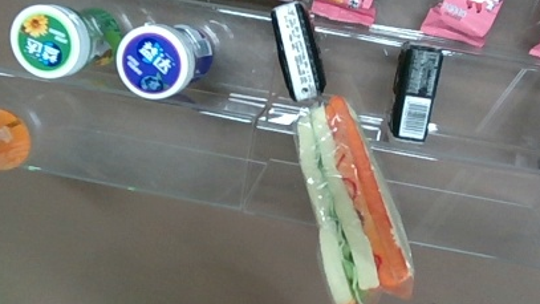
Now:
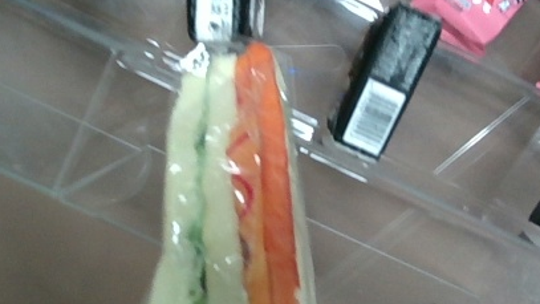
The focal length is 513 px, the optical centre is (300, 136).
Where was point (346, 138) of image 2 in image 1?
[401, 134]
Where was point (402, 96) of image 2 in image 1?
[429, 100]
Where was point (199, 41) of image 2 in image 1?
[300, 102]
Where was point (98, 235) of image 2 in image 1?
[253, 226]
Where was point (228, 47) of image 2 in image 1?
[318, 101]
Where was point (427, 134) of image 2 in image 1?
[464, 101]
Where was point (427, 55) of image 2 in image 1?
[438, 71]
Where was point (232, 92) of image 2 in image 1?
[328, 130]
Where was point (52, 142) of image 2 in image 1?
[207, 173]
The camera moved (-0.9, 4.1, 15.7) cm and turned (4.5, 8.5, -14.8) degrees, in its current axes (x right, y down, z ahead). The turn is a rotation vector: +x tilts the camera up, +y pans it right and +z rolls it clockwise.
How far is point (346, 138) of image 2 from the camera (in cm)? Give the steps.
Same point in image 1: (401, 134)
Lens distortion: small
Without the rotation = (401, 134) rotated by (-4.5, -8.5, 14.8) degrees = (317, 190)
Shift in y = 190 - 138 = 52 px
Pixels from centre = 190 - 136 = 54 px
Depth = (focal length * move down - pixels from centre * move ahead) / shift = (513 * 4.1 - 54 * 15.7) / 52 = (2103.3 - 847.8) / 52 = 1255.5 / 52 = 24.1 cm
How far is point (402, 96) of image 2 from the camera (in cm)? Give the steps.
Same point in image 1: (429, 100)
Lens distortion: small
Without the rotation = (429, 100) rotated by (-4.5, -8.5, 14.8) degrees = (351, 164)
Shift in y = 164 - 96 = 68 px
Pixels from centre = 164 - 136 = 28 px
Depth = (focal length * move down - pixels from centre * move ahead) / shift = (513 * 4.1 - 28 * 15.7) / 68 = (2103.3 - 439.6) / 68 = 1663.7 / 68 = 24.5 cm
